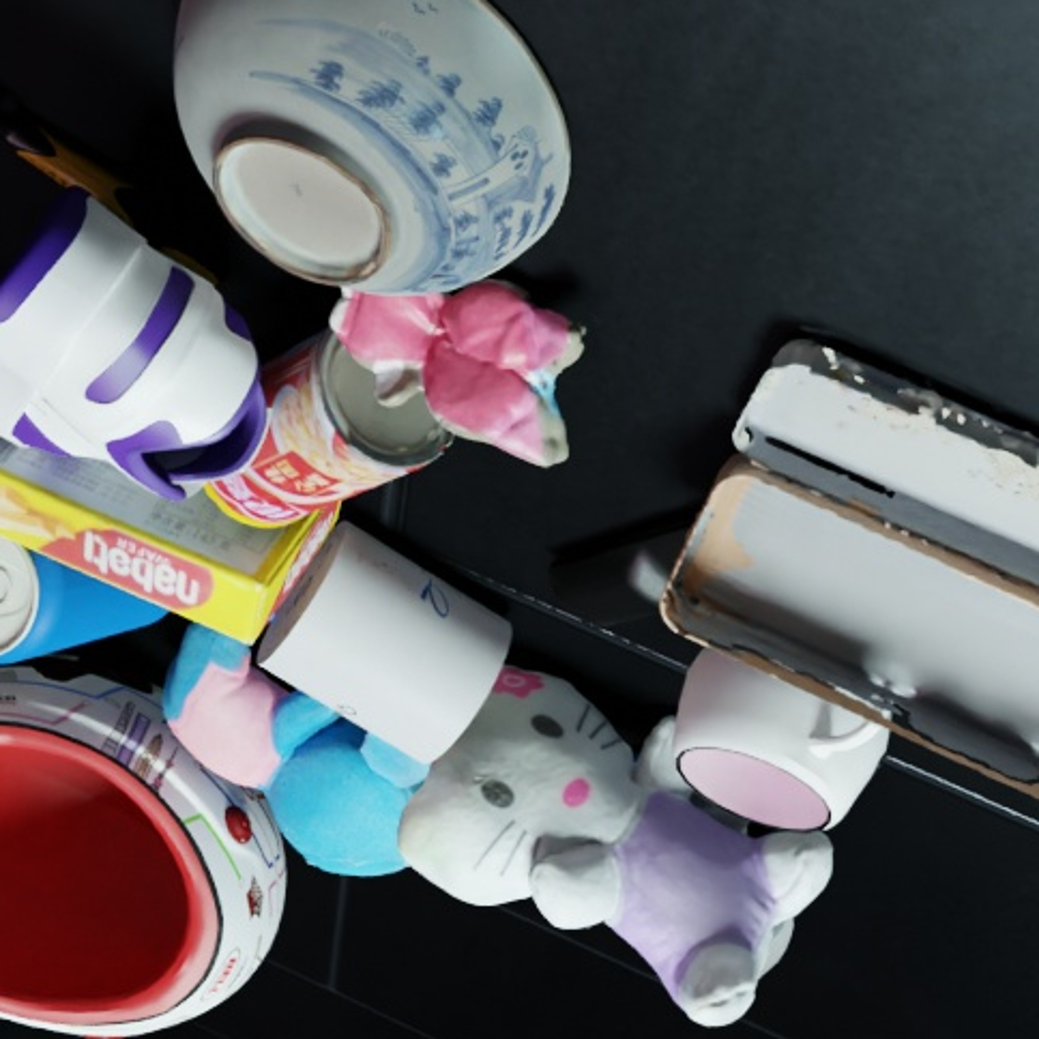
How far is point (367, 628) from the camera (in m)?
0.95
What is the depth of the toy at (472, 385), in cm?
74.7
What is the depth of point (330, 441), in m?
0.79
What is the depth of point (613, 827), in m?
0.95
